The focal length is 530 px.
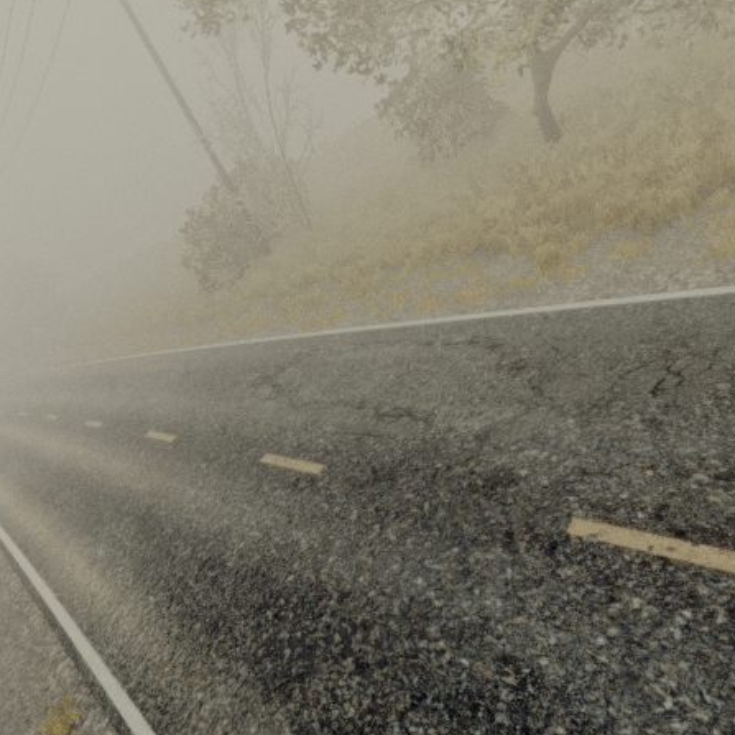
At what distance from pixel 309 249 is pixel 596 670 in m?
15.7

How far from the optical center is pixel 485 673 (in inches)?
152

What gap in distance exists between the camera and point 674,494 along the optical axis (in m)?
4.41

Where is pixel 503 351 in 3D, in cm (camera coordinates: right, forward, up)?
(184, 747, 18)

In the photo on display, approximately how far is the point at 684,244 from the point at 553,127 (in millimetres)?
6996

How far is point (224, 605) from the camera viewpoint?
5.88 meters

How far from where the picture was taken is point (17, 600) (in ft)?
29.4

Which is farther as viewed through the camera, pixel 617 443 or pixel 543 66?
pixel 543 66

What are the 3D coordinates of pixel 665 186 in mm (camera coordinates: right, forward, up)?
(4557, 8921, 2729)

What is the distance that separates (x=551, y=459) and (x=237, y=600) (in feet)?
12.6

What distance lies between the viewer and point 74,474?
40.0 feet

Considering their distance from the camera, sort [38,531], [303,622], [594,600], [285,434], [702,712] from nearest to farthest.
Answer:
[702,712], [594,600], [303,622], [285,434], [38,531]

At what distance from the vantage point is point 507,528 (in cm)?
487

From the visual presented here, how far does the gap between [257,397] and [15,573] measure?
20.4ft

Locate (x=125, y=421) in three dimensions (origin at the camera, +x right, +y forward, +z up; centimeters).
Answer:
(-642, 1338, -146)

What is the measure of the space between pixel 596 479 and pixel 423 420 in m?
2.49

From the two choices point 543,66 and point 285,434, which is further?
point 543,66

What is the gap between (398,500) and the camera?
19.3ft

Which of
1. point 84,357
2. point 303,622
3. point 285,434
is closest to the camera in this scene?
point 303,622

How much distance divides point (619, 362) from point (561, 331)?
3.93ft

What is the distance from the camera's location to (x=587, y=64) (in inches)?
700

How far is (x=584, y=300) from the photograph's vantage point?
7850mm

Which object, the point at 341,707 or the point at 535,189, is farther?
the point at 535,189
